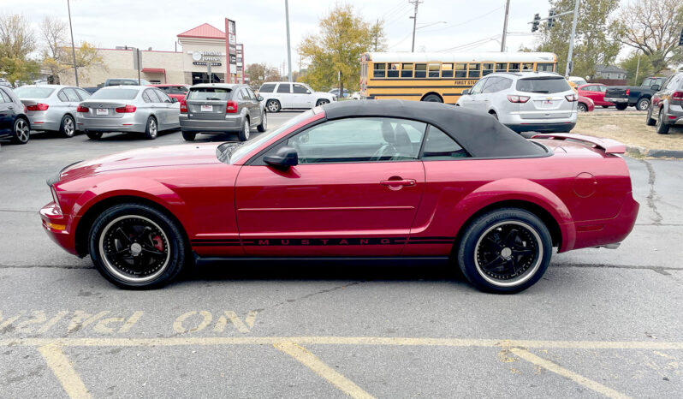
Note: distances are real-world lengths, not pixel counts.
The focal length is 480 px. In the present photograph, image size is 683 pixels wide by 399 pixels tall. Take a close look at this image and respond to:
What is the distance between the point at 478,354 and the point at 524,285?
1.10 m

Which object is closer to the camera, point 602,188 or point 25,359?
point 25,359

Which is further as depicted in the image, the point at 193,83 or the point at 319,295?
the point at 193,83

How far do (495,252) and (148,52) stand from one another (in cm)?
6093

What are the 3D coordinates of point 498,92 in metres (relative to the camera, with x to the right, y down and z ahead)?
(4.02, -2.73, 12.41)

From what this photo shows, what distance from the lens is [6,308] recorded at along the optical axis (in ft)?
11.5

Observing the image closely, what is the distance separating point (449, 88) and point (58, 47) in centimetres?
5042

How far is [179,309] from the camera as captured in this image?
139 inches

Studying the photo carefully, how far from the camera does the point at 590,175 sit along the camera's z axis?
3.72 meters

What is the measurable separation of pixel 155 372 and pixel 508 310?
2439 millimetres

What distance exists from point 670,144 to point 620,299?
34.6 ft

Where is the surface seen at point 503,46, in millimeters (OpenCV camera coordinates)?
(11258, -10605, 33625)

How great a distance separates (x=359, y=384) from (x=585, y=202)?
7.56ft

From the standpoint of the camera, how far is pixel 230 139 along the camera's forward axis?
48.5ft

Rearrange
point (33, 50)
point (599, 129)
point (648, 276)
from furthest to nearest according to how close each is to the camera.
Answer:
point (33, 50) → point (599, 129) → point (648, 276)

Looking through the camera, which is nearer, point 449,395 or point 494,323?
point 449,395

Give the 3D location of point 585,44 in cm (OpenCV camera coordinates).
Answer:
(2839, -1795, 5628)

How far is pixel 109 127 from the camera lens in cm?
1288

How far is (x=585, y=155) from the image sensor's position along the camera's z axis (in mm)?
3891

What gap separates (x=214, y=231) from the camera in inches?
147

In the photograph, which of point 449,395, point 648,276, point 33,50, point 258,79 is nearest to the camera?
point 449,395

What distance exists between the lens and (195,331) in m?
3.20

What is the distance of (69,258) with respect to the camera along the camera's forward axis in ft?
15.0
